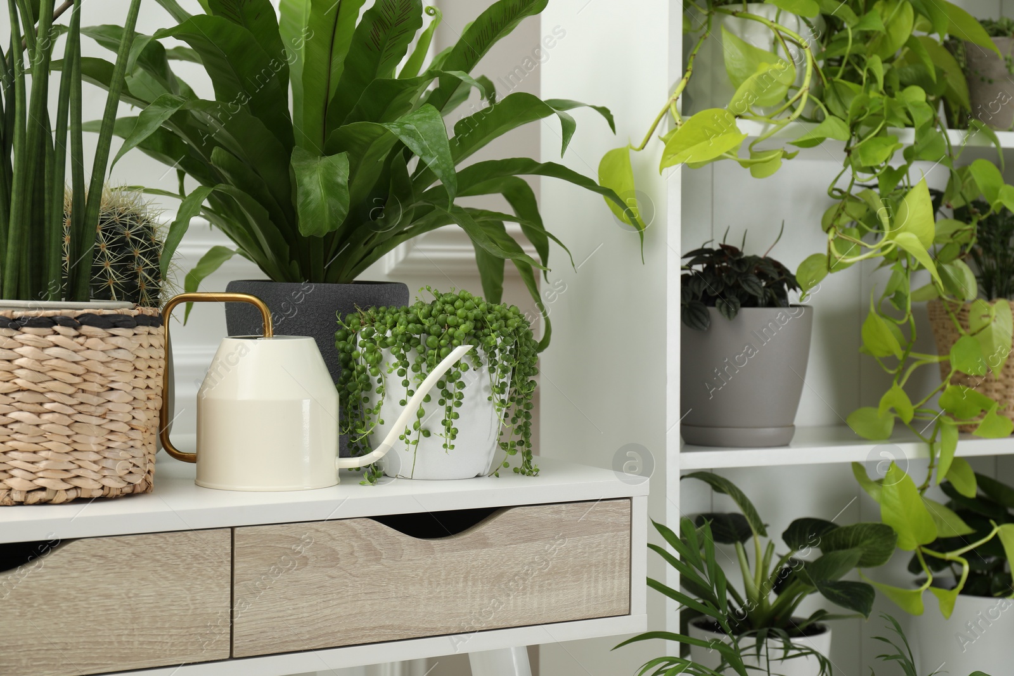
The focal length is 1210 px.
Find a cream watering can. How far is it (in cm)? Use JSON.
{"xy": [272, 408], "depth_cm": 110.0}
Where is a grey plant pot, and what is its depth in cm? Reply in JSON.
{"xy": [310, 310], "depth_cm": 123.5}
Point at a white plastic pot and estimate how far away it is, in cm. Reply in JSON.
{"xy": [431, 447], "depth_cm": 117.7}
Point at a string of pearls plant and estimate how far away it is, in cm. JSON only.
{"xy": [422, 351], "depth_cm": 116.6}
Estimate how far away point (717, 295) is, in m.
1.516
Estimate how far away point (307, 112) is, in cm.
121.6
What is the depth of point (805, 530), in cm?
166.9
